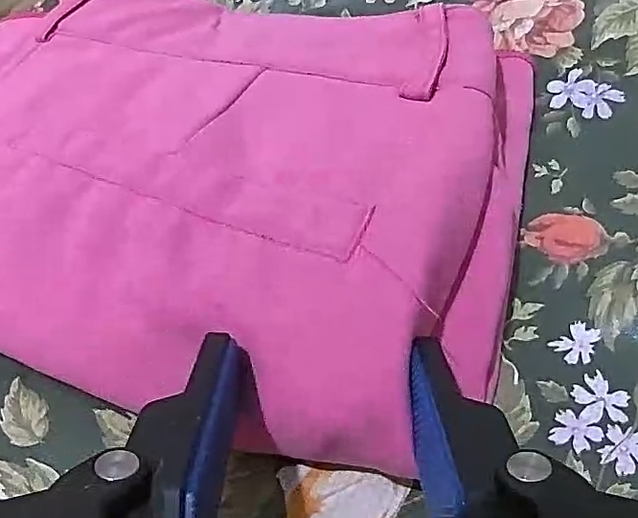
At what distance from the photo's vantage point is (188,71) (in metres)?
0.188

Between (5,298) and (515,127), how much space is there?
16.0 centimetres

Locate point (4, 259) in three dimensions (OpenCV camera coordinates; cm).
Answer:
(-8.2, 0.1, 14.0)

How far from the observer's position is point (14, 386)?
0.410ft

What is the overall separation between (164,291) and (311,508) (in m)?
0.058

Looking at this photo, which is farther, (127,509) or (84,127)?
(84,127)

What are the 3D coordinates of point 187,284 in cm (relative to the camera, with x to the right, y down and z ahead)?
(-3.0, 0.6, 13.3)

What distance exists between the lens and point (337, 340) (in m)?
0.121

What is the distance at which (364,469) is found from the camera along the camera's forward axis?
0.120 metres

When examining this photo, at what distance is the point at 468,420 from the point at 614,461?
5.0cm

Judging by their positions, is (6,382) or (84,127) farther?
(84,127)

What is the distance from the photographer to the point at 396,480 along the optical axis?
119 millimetres

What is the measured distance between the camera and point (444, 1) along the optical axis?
0.237 meters

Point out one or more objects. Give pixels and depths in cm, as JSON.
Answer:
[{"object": "pink pants", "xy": [201, 201], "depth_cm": 14.9}]

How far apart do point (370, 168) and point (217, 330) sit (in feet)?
0.192

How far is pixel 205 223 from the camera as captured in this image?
0.144 m

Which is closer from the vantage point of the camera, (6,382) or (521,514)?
(521,514)

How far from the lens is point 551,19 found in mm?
217
